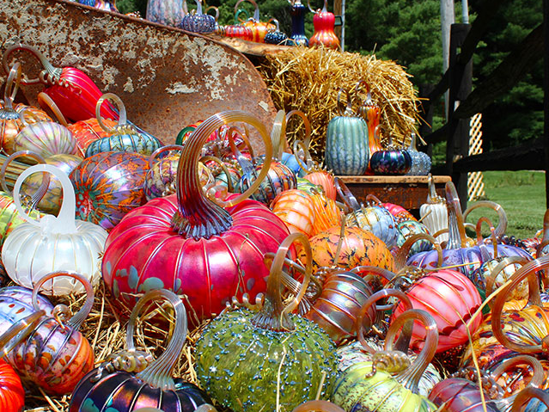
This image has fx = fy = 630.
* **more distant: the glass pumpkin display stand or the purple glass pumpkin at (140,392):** the glass pumpkin display stand
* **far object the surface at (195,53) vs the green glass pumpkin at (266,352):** the surface at (195,53)
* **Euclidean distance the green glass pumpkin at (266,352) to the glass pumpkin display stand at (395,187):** 1.241 metres
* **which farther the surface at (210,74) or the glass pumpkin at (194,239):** the surface at (210,74)
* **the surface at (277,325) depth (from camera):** 0.732 metres
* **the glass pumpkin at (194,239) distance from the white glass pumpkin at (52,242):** 0.221 metres
